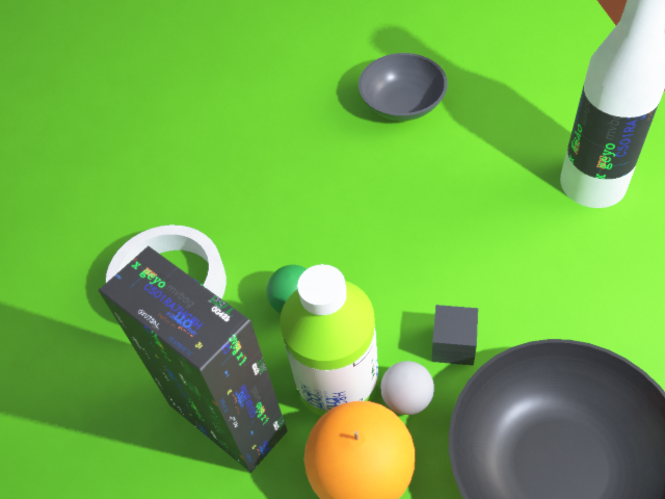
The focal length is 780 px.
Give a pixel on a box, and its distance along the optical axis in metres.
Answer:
[198, 355], 0.439 metres

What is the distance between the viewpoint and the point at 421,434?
58.1 centimetres

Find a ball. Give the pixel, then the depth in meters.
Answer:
(407,388), 0.562 meters

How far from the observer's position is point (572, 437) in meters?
0.566

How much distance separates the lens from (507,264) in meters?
0.660

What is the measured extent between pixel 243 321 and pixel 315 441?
0.396 ft

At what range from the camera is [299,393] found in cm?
59.3

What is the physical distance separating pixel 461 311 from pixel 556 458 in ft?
0.421

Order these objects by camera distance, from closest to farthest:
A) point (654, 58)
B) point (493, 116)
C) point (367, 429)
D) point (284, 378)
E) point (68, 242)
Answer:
1. point (367, 429)
2. point (654, 58)
3. point (284, 378)
4. point (68, 242)
5. point (493, 116)

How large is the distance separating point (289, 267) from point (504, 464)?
0.223 metres

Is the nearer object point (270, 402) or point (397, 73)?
point (270, 402)

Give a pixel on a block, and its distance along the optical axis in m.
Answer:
[455,335], 0.589 m

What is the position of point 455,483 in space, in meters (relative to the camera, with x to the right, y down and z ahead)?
(0.089, 0.169, 0.558)

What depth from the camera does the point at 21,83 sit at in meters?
0.835

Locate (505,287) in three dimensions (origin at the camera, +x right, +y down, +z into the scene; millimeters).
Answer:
(145, 32, 647)

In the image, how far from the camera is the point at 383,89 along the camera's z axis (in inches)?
30.84

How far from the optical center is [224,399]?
0.477 metres

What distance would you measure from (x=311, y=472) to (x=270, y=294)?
0.157 m

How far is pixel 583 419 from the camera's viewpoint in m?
0.573

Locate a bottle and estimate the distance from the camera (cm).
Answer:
(330, 340), 50.7 cm

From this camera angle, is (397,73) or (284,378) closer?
(284,378)
